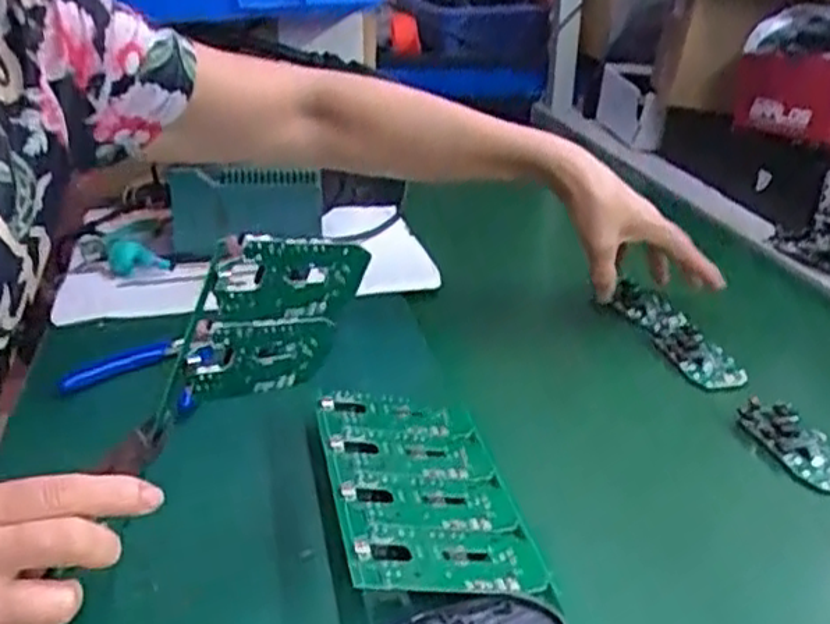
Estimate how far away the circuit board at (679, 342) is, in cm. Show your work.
Endpoints: (619, 281), (737, 389)
Real size ≈ 13.0 cm
Apparent size = √((737 - 619)² + (389 - 281)²) = 160 px
Focal length ≈ 880 px
Distance from the camera = focal length × real size / apparent size = 880 × 13.0 / 160 = 71.5 cm
